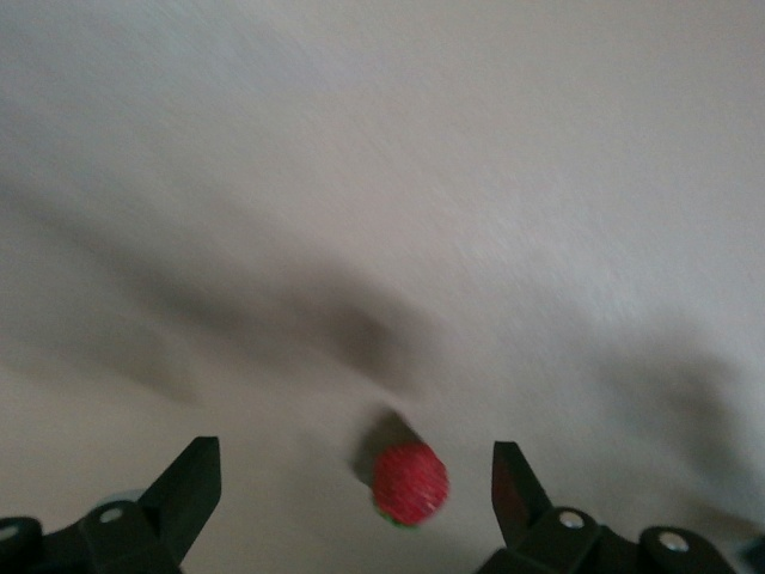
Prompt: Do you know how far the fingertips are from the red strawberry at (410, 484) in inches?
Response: 1.2 in

